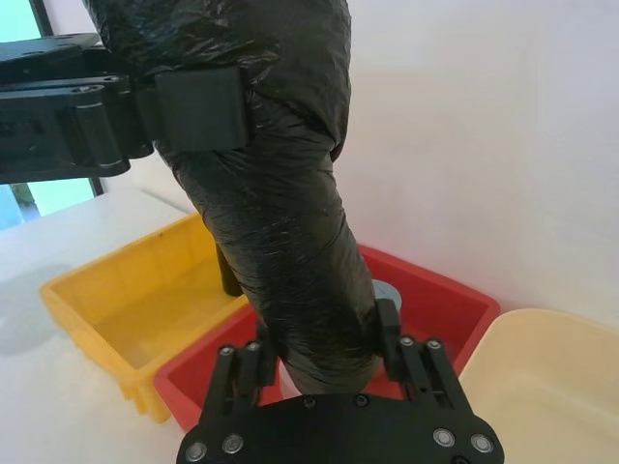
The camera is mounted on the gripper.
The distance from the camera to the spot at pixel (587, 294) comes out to 31 cm.
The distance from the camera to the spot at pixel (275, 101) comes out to 10 cm.
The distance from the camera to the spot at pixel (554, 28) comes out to 25 cm.
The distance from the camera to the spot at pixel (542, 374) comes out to 33 cm.
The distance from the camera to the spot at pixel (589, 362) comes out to 31 cm.
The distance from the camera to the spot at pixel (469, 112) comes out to 31 cm.
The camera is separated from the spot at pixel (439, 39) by 30 cm.
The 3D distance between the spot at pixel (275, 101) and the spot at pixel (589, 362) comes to 34 cm.
